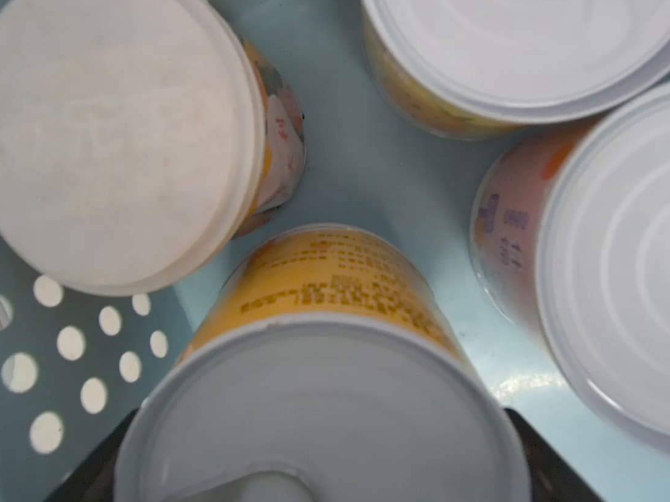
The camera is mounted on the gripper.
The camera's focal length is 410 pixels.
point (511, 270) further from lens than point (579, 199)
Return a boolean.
True

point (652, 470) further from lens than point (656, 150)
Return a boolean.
True

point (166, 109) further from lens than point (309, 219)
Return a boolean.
False

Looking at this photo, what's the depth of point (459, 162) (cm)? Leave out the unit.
14.4

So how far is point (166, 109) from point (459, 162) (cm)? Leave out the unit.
10.1

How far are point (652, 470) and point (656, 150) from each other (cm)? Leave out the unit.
13.0

